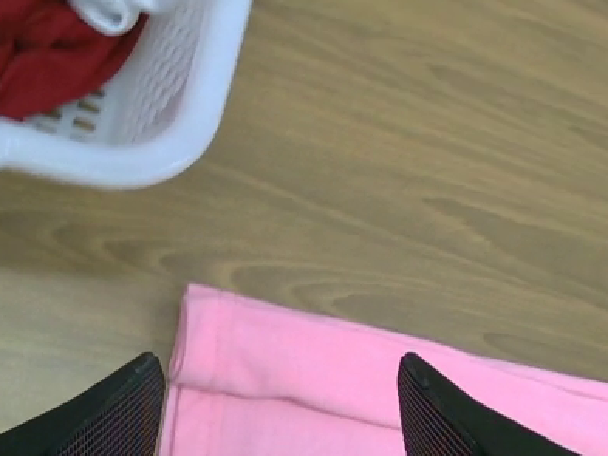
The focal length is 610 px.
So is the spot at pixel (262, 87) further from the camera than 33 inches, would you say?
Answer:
No.
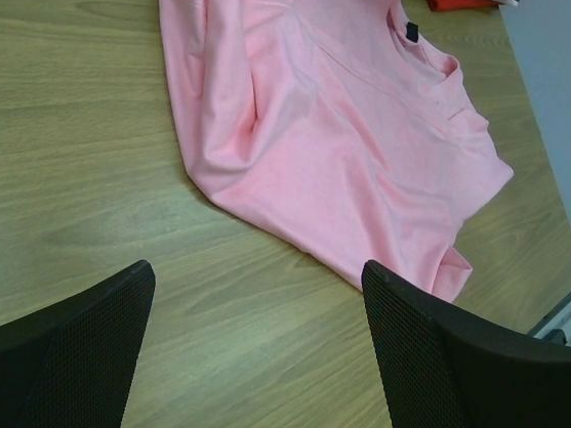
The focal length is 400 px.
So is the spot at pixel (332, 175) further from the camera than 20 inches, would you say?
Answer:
No.
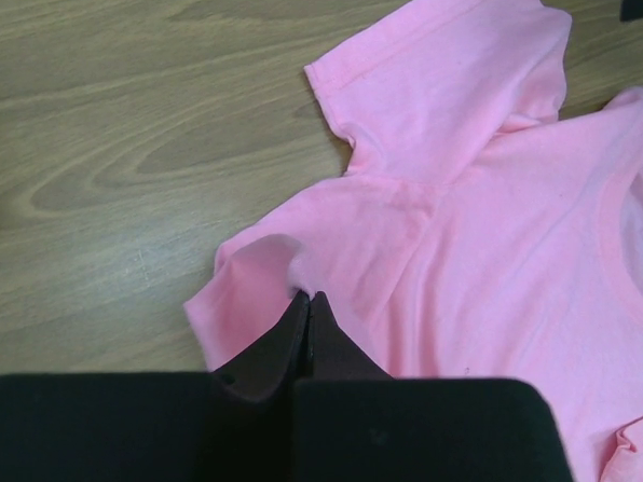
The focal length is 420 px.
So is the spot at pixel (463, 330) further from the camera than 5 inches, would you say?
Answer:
Yes.
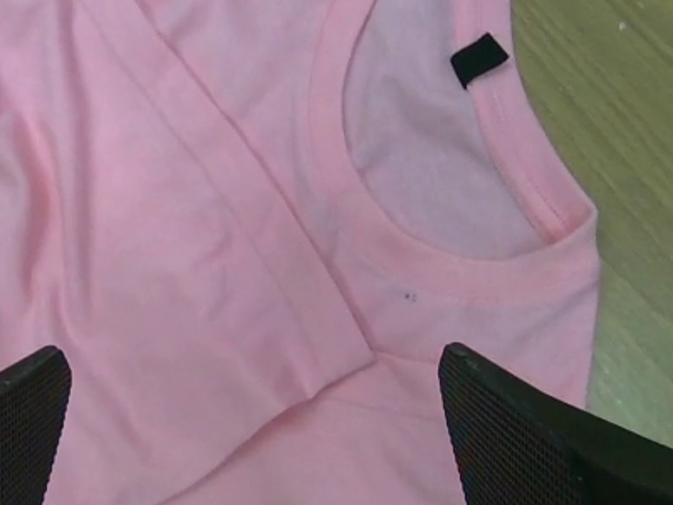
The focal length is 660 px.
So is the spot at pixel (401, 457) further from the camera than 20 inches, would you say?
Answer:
No.
